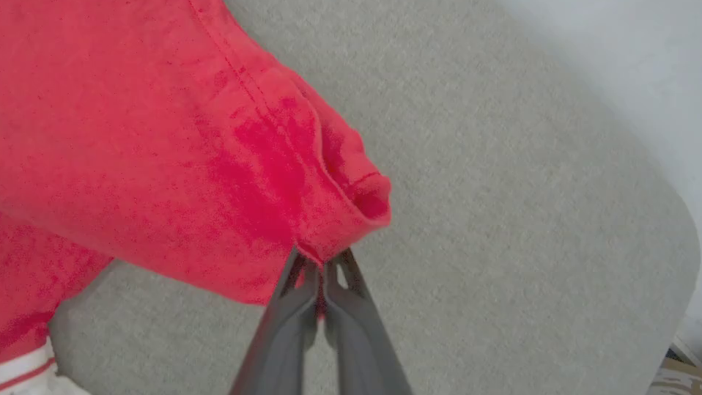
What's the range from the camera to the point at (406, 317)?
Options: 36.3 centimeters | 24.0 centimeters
24.0 centimeters
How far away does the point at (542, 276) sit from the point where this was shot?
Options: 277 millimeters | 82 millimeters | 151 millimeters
277 millimeters
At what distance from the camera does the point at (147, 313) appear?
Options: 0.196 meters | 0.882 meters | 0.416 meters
0.196 meters
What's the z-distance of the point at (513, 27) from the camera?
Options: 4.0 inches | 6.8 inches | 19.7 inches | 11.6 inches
11.6 inches
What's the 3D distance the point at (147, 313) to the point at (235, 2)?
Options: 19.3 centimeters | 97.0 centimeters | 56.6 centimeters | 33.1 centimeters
19.3 centimeters
